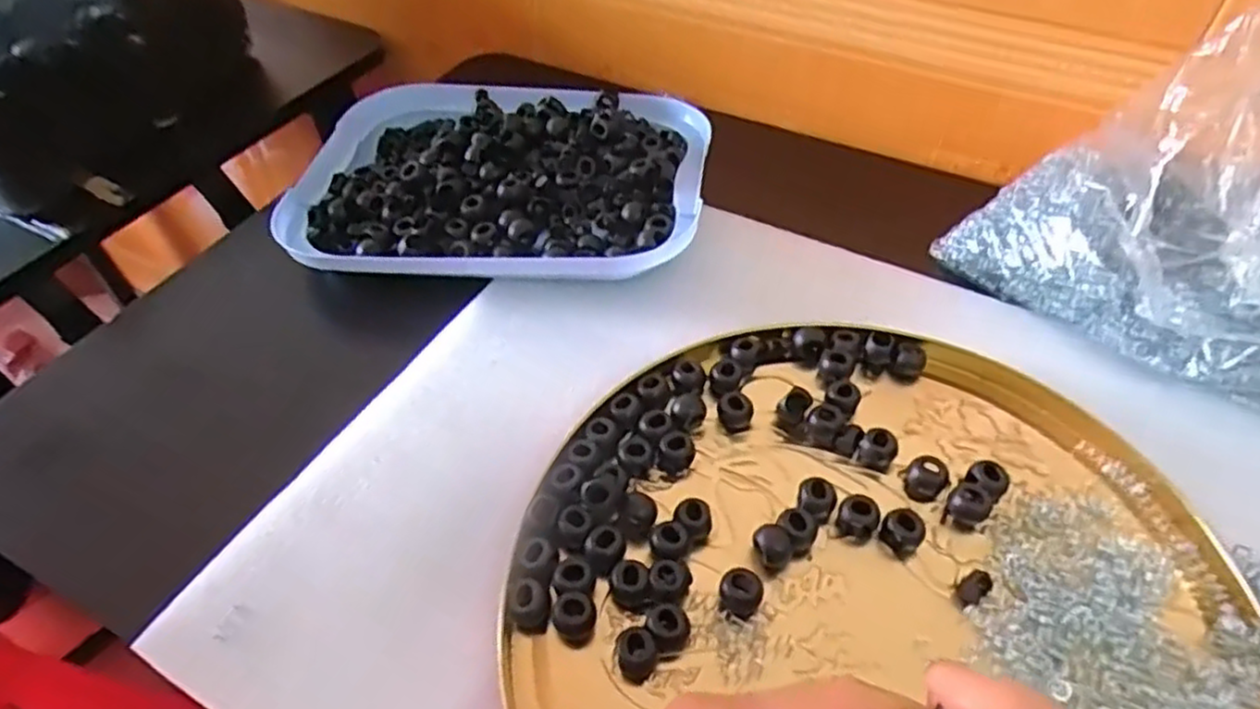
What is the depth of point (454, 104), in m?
0.461
